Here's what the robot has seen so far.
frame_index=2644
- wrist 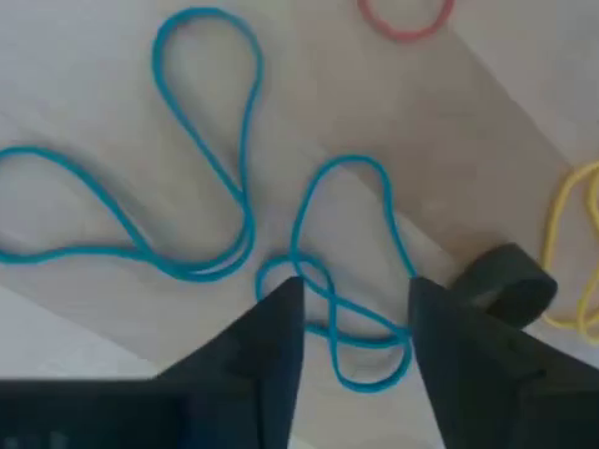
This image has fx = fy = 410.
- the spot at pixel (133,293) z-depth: 13.1 centimetres.
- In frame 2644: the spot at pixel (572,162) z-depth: 12.7 centimetres.
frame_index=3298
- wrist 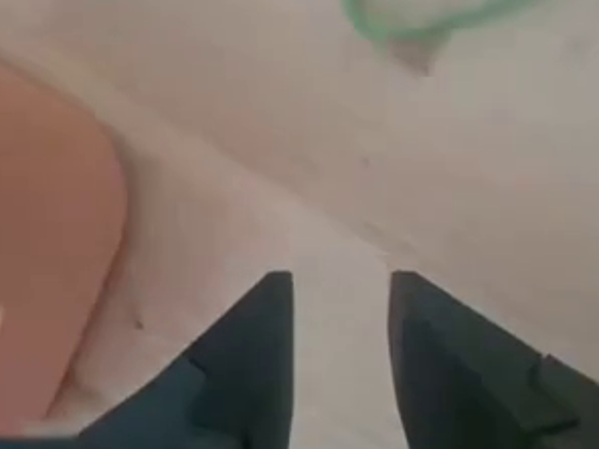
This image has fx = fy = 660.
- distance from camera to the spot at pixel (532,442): 6.3 centimetres.
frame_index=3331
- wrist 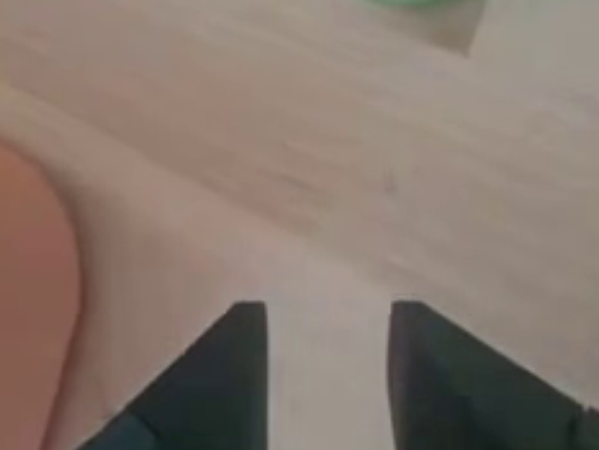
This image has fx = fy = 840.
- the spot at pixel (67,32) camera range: 19.4 centimetres.
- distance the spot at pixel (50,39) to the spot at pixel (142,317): 7.0 centimetres.
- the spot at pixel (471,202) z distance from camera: 15.7 centimetres.
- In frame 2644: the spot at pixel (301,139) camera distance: 11.7 centimetres.
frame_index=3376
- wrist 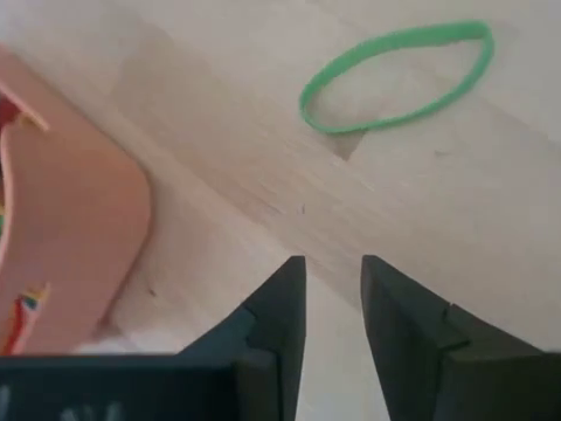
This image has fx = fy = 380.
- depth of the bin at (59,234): 13.6 centimetres.
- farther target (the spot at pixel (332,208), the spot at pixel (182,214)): The spot at pixel (182,214).
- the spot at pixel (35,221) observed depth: 12.5 centimetres.
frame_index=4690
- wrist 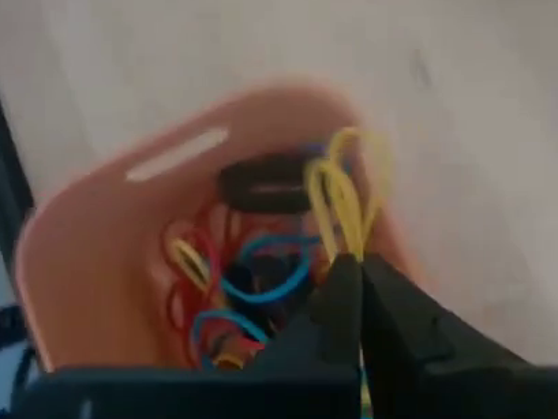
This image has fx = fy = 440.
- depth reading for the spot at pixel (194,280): 23.3 centimetres.
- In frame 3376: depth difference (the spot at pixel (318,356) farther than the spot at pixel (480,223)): 2.8 centimetres.
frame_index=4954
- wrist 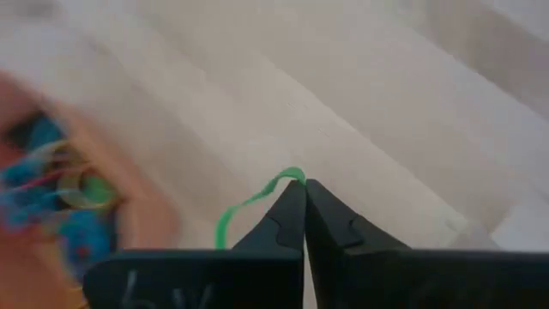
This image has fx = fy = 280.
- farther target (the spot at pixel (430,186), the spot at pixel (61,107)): The spot at pixel (61,107).
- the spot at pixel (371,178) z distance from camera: 21.2 centimetres.
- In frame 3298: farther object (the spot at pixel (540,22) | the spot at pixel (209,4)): The spot at pixel (209,4).
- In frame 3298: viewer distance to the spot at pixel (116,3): 21.0 centimetres.
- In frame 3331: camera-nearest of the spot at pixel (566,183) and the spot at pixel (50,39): The spot at pixel (566,183).
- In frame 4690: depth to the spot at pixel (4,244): 27.2 centimetres.
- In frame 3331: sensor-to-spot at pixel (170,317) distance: 19.3 centimetres.
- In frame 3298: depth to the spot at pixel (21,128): 15.8 centimetres.
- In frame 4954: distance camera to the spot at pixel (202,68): 24.7 centimetres.
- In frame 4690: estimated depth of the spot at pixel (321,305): 7.6 centimetres.
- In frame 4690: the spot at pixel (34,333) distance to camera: 18.0 centimetres.
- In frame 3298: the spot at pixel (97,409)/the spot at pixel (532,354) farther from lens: The spot at pixel (97,409).
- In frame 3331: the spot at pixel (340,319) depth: 17.3 centimetres.
